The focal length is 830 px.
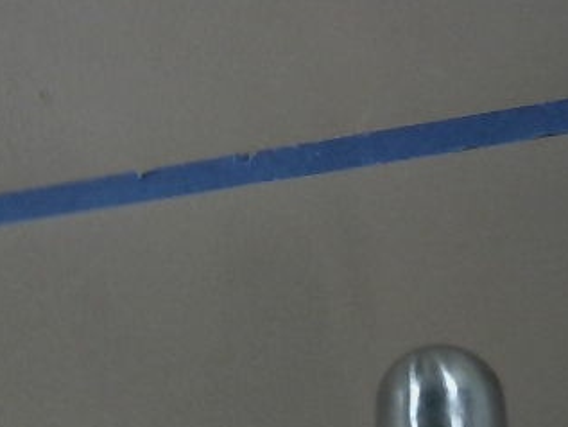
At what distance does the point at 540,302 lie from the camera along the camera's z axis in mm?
221

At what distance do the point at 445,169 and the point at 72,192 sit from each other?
0.112m

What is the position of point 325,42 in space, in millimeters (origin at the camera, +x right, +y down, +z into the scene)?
(12, -51, 246)

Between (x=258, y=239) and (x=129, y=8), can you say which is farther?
(x=129, y=8)

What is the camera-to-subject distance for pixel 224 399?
0.239 m

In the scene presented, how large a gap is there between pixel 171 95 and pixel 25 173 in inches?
1.98

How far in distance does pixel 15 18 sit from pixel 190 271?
0.329 feet

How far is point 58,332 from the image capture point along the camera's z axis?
25.6 centimetres

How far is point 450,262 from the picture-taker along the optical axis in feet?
0.750

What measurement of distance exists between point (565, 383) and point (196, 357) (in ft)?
0.337

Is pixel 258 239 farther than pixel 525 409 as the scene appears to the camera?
Yes

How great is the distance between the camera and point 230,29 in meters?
0.254

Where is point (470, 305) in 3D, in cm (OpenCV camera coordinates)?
(5.1, 2.5, 22.6)

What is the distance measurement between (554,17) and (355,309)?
10.1cm

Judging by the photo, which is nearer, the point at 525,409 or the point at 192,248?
the point at 525,409

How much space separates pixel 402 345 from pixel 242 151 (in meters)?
0.073

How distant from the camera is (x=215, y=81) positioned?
0.831 feet

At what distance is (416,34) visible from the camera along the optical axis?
23.9cm

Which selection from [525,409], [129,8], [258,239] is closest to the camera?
[525,409]

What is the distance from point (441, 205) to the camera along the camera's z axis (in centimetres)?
23.1

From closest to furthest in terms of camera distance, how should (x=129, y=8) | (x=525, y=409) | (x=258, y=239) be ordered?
(x=525, y=409), (x=258, y=239), (x=129, y=8)

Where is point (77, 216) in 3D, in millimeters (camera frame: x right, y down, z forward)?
(-61, 1, 259)

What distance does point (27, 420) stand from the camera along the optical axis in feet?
0.835
